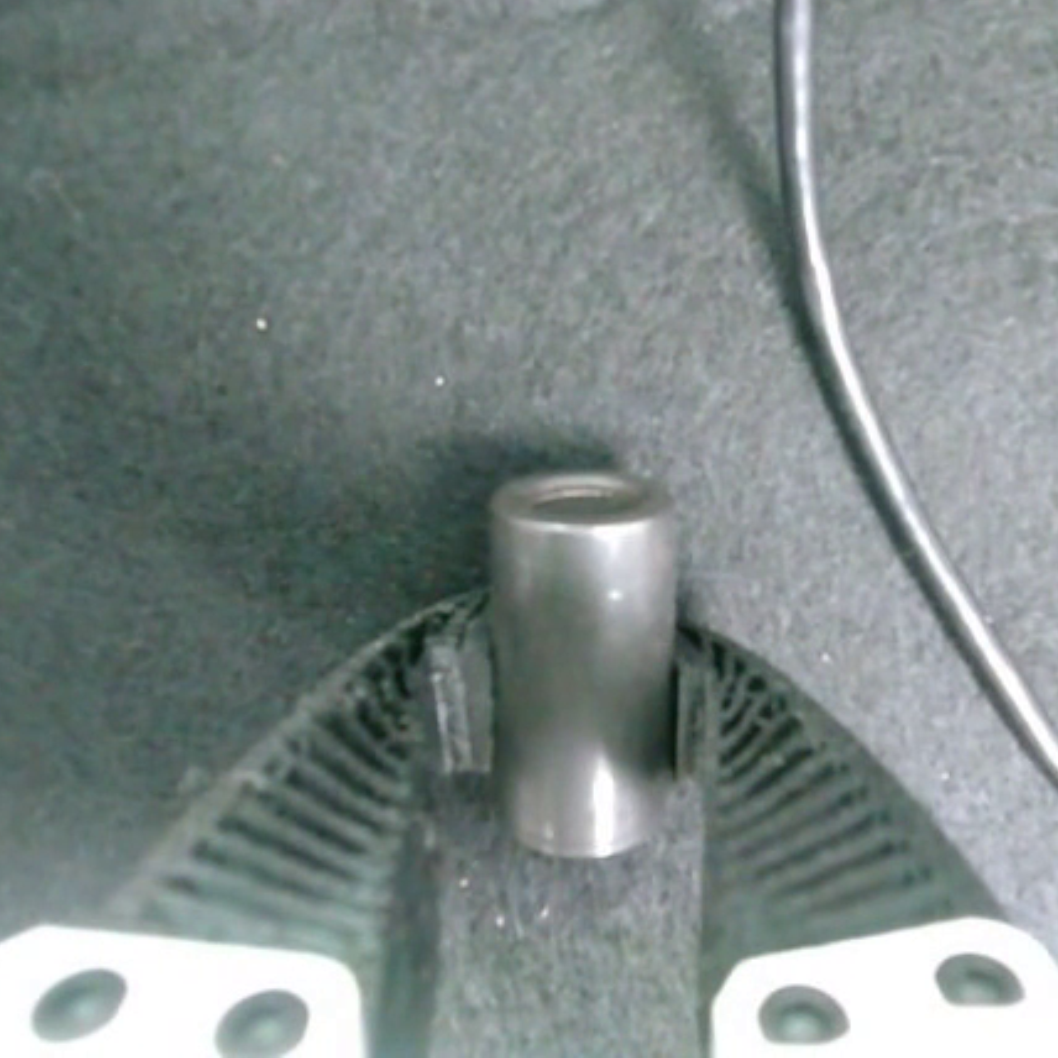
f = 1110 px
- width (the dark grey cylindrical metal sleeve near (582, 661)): 1.8cm.
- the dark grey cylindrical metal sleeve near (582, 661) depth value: 10.9cm.
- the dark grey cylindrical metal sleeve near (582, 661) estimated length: 3.9cm.
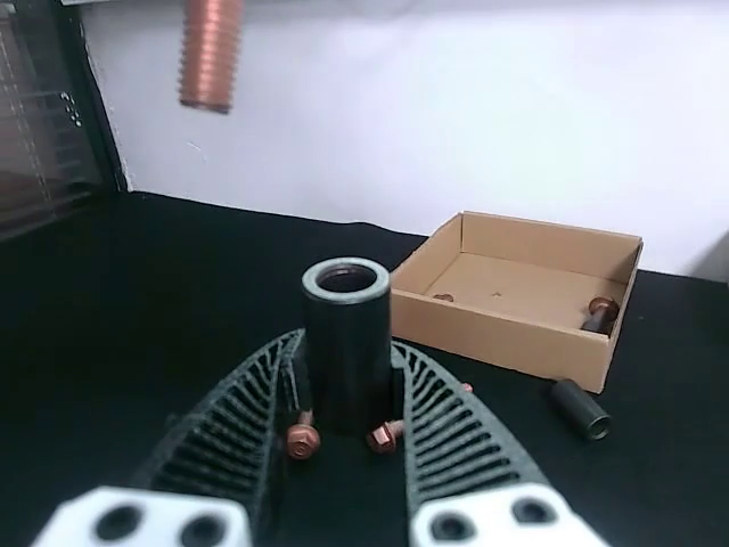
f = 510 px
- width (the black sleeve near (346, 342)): 1.9cm.
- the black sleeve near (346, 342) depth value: 11.0cm.
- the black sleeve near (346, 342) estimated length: 4.2cm.
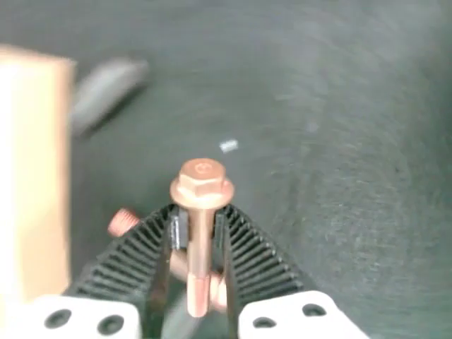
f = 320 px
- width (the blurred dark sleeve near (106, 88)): 2.2cm.
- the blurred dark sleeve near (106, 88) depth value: 15.3cm.
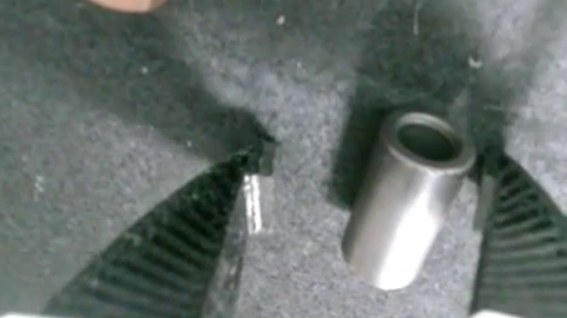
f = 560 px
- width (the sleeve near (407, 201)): 2.0cm.
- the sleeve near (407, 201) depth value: 12.2cm.
